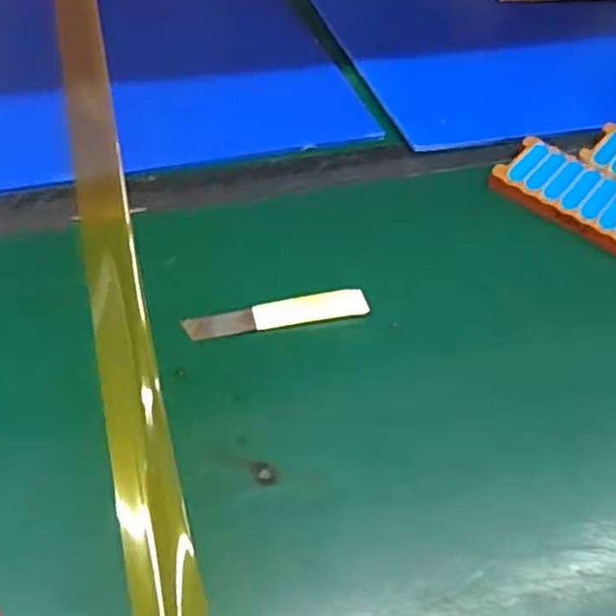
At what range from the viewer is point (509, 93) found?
98.4cm

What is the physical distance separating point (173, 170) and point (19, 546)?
30.0cm

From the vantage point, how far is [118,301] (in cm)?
33.4

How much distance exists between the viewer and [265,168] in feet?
1.846

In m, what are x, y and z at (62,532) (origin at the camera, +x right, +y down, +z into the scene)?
(-0.134, 0.120, 0.380)

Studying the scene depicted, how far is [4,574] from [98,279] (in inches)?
6.26

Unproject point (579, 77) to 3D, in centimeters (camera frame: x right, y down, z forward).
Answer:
(37.7, -32.3, 93.6)

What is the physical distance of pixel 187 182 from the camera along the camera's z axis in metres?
0.535

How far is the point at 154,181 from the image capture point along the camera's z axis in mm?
528

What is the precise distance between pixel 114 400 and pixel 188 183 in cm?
26.2

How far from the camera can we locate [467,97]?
1.002m

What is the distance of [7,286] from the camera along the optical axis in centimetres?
46.4

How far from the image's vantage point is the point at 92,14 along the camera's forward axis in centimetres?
44.6

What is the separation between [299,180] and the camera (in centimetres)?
54.9

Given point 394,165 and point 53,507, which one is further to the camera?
point 394,165

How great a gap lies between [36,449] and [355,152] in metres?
0.347

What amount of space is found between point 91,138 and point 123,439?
184 millimetres

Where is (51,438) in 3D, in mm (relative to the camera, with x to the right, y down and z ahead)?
(-155, 77, 414)

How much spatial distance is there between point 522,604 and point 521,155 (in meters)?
0.364
